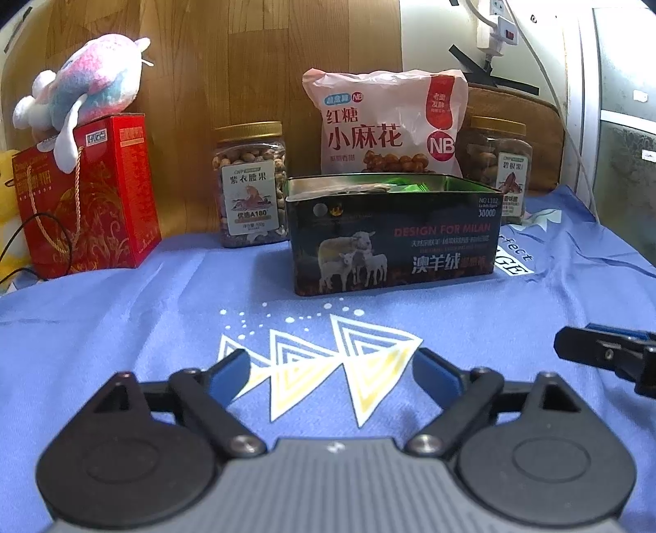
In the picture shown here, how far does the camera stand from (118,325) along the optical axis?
8.28 inches

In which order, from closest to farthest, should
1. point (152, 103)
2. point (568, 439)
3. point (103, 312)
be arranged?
point (568, 439), point (103, 312), point (152, 103)

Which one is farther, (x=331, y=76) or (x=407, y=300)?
(x=331, y=76)

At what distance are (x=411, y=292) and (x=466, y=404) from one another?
0.176 meters

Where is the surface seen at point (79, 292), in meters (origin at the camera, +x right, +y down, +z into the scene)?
(-0.289, 0.012, 0.255)

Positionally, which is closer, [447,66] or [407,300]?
[407,300]

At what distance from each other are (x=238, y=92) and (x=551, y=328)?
1.543 feet

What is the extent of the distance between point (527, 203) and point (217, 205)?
531 millimetres

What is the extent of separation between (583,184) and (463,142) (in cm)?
33.3

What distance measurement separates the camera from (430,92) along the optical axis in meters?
0.354

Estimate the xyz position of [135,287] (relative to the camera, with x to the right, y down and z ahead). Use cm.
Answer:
(-20.7, 0.6, 26.7)

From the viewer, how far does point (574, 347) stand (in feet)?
0.354

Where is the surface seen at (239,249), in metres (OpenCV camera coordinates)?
(-0.115, -0.038, 0.351)

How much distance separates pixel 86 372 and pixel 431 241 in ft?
0.983

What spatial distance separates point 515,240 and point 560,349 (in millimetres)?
278

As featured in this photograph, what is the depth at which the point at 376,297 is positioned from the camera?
0.798ft

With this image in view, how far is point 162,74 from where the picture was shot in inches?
12.63

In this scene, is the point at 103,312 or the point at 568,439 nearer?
the point at 568,439

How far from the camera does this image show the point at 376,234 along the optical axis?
0.244m

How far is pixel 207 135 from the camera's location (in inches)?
15.19

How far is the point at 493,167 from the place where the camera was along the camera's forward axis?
38.1 centimetres

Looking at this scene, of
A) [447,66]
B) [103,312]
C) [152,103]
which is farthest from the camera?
[447,66]

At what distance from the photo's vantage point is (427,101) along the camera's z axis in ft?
1.177
